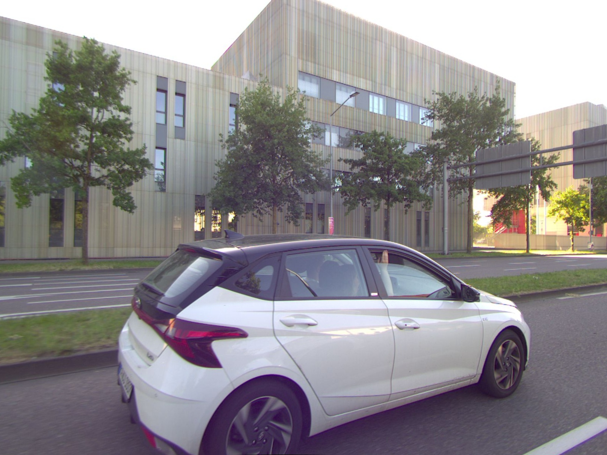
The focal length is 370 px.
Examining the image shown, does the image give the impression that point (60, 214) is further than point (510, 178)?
No

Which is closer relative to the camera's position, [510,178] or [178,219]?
[178,219]

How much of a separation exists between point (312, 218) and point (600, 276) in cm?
2291

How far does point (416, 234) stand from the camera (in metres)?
40.8

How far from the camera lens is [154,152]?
91.8 ft

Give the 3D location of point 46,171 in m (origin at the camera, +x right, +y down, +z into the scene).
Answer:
(-11.37, -2.39, 15.93)

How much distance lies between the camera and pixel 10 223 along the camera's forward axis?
2075cm

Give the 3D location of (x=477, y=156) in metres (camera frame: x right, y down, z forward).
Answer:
(13.69, -5.38, 30.37)

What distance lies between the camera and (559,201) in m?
44.9

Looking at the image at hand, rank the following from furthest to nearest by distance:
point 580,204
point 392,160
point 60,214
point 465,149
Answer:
point 580,204, point 465,149, point 392,160, point 60,214

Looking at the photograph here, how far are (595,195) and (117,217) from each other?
179 feet

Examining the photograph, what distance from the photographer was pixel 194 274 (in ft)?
11.4

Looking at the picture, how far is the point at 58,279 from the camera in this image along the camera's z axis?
11.7m

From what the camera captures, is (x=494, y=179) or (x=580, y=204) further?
(x=580, y=204)

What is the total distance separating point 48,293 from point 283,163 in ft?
45.2

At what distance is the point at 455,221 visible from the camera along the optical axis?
4450cm

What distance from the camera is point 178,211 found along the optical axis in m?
26.3

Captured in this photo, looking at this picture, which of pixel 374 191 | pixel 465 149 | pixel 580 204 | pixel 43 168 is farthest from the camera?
pixel 580 204

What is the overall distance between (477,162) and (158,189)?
958 inches

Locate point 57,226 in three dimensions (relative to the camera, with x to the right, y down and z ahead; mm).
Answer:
(-15046, -30, 22083)

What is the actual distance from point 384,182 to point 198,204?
46.0 ft

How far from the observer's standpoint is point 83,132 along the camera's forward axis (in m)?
18.7

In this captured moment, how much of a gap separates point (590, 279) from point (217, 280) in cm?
1183
